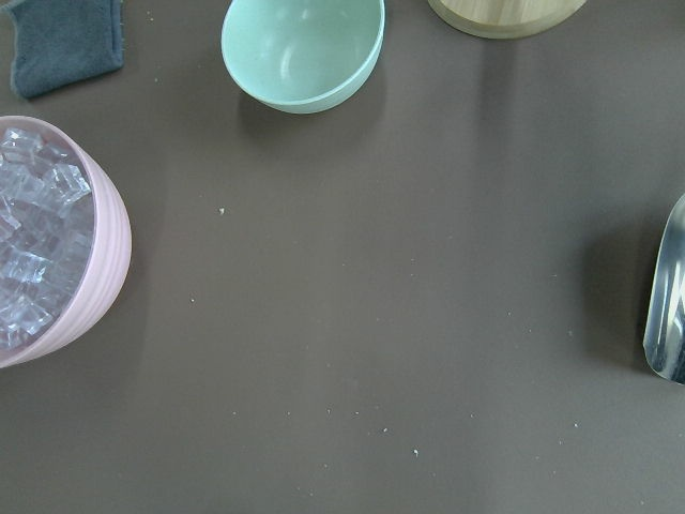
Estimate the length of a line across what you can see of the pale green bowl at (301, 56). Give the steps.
Actual span: about 12.6 cm
Edges: (223, 56), (378, 56)
Span in the image = 378 - 223 = 155 px
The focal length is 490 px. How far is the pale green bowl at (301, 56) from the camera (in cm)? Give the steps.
Depth = focal length * actual span / span in the image = 490 * 12.6 / 155 = 39.8 cm
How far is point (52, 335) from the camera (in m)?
0.35
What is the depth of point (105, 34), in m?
0.49
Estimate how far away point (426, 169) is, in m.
0.41
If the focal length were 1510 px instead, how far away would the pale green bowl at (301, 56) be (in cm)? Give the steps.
Depth = focal length * actual span / span in the image = 1510 * 12.6 / 155 = 122.7 cm
